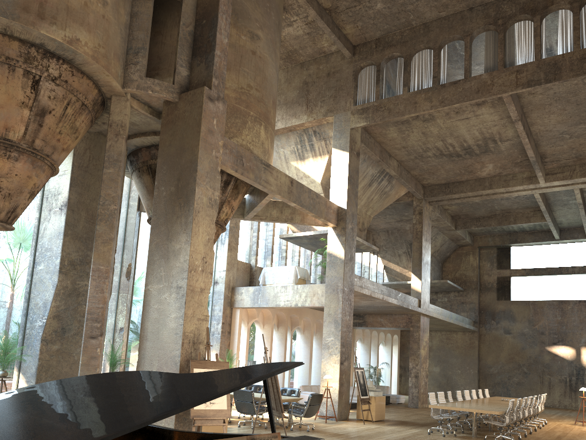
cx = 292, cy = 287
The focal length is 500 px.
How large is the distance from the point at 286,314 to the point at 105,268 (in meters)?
11.4

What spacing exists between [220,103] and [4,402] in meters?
8.41

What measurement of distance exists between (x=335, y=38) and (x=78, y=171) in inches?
342

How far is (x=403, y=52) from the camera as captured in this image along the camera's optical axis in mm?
14880

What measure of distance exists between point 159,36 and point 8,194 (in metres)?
5.37

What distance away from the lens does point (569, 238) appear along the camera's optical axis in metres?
26.6

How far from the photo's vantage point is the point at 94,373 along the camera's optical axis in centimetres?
874

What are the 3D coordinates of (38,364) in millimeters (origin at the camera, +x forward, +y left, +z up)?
(10372, 5258, -1566)

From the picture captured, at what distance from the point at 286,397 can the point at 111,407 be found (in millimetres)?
10863

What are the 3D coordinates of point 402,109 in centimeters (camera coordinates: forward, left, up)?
(1460, -318, 519)

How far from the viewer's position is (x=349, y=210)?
1526 cm

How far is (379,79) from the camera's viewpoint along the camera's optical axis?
598 inches

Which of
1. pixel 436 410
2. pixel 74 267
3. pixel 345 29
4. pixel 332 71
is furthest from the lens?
pixel 332 71

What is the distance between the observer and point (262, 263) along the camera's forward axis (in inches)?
2245

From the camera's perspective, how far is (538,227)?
2673cm

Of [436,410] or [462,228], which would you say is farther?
[462,228]

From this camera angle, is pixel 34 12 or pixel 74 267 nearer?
pixel 34 12

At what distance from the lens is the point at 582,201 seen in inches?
819

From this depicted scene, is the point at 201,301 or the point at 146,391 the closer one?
the point at 146,391

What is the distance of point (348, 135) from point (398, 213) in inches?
358

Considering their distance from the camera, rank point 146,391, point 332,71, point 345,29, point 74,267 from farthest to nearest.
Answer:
point 332,71
point 345,29
point 74,267
point 146,391

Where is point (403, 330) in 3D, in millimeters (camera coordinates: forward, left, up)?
(30771, -6740, -2614)

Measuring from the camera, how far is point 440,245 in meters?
28.0
